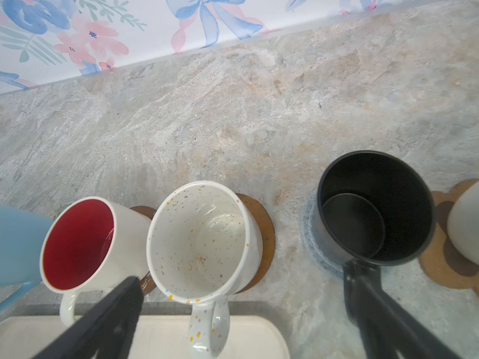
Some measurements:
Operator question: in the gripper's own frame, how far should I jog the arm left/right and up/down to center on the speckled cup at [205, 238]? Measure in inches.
2 inches to the left, then 4 inches down
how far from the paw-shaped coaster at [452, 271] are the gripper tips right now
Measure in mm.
242 millimetres
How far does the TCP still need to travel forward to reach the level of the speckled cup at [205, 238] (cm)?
14 centimetres
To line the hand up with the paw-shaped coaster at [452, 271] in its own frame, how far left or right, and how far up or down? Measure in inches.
8 inches to the right, then 4 inches down
